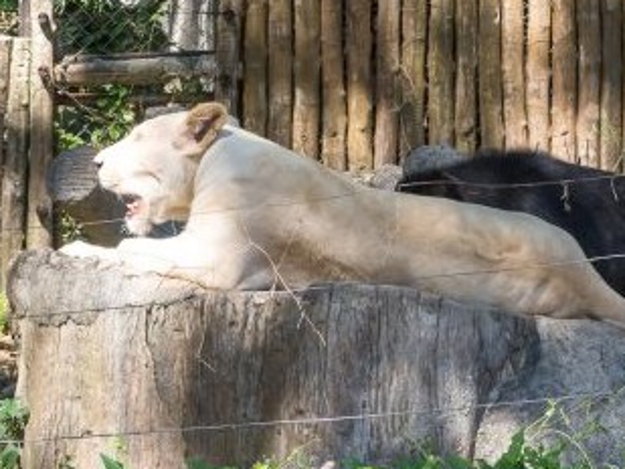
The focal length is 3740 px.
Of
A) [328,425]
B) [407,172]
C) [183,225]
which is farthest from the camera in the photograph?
[407,172]

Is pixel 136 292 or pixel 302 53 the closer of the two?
pixel 136 292

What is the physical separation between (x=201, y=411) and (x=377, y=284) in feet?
3.28

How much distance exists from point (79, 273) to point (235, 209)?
87 cm

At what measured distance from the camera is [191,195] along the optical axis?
1400 cm

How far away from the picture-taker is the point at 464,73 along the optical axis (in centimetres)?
2454

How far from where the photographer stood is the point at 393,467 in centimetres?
1234

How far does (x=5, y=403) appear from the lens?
1317cm

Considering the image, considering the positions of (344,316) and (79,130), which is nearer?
(344,316)

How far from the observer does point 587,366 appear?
1318 centimetres

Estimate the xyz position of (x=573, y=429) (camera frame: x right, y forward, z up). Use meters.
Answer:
(0.90, 12.87, -0.67)

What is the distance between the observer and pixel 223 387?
12396 mm

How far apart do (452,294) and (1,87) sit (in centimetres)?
912

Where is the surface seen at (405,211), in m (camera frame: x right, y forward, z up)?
(0.34, 13.64, 0.08)

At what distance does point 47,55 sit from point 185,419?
10213 mm

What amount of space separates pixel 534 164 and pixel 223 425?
5273 mm

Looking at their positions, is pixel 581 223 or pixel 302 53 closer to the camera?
pixel 581 223

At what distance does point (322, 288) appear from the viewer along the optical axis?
12.4m

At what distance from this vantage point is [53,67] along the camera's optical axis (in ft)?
73.4

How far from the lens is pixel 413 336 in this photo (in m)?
12.4

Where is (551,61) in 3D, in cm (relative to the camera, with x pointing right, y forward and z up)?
(157, 2460, 114)

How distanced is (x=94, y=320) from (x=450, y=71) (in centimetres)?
1222

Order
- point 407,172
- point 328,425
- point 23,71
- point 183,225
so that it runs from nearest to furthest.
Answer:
point 328,425
point 183,225
point 407,172
point 23,71
